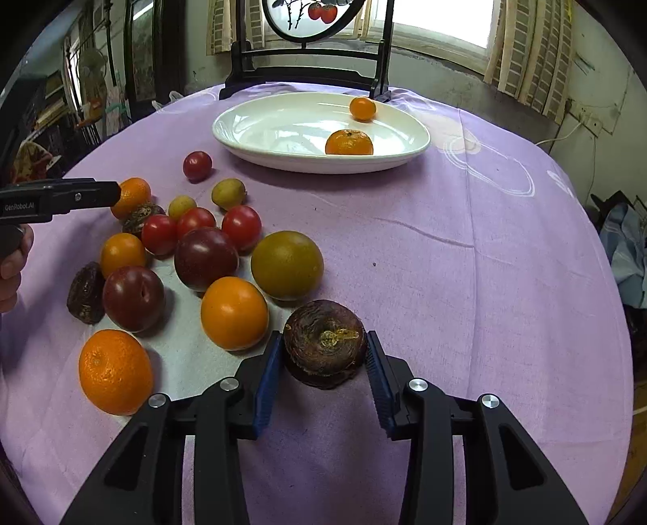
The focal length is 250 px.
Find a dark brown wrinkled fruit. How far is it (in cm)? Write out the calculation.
Pixel: (324, 338)
Endpoints: (284, 344), (365, 344)
Span in pixels = 365 - 284 = 81 px
True span ~ 3.6 cm
Distance = focal length * true span / span in pixels = 250 * 3.6 / 81 = 11.1 cm
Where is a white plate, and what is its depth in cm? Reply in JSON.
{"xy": [282, 132], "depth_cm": 27.0}
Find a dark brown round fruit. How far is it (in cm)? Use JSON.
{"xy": [133, 290], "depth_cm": 10.4}
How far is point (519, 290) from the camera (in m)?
0.150
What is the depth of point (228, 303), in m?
0.107
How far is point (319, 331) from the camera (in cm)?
10.8
